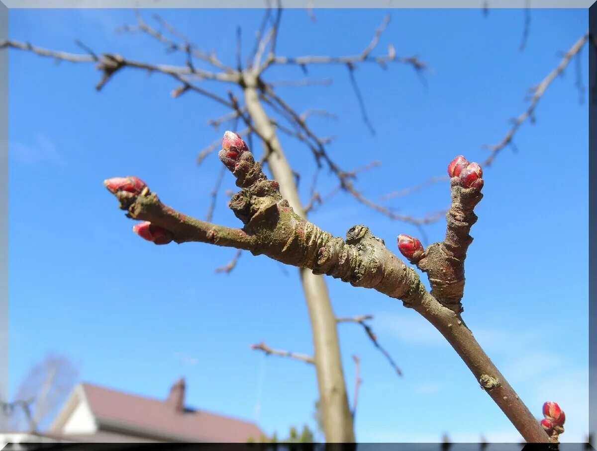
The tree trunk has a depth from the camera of 209.1 cm.
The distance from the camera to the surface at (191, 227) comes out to 92.9 cm.
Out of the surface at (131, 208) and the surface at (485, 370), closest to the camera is the surface at (131, 208).
